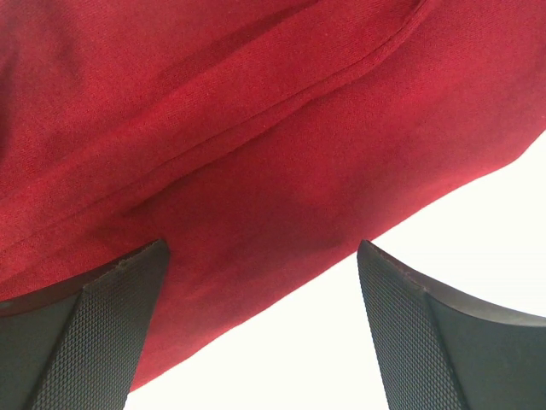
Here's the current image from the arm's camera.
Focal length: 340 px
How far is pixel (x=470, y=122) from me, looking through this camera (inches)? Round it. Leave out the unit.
6

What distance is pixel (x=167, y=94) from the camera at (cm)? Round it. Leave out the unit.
12

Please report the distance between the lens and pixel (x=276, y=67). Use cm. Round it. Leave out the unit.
13

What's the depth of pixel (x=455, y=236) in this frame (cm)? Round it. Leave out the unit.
19

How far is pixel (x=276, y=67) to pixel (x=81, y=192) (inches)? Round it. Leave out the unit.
3

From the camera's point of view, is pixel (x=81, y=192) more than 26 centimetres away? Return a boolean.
false

